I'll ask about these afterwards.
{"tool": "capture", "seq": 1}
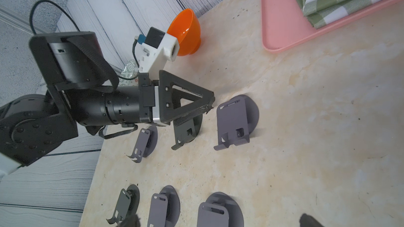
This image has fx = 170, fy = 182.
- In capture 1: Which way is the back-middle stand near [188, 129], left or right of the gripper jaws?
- Left.
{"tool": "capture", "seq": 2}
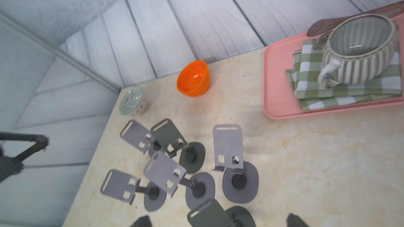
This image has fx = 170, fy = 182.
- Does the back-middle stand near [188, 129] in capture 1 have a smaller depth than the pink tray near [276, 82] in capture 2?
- Yes.
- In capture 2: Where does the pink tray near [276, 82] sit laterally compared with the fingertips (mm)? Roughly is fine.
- Right by 138 mm.
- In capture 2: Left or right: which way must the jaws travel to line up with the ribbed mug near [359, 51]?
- Right.
